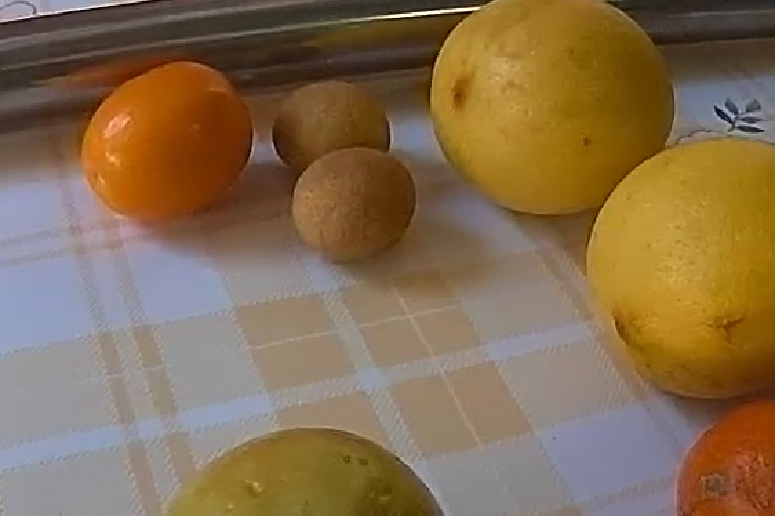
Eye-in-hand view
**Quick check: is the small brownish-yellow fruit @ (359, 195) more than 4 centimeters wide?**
nope

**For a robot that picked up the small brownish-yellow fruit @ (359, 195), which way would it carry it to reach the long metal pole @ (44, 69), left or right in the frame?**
left

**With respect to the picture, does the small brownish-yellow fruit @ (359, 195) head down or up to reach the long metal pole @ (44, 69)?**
up

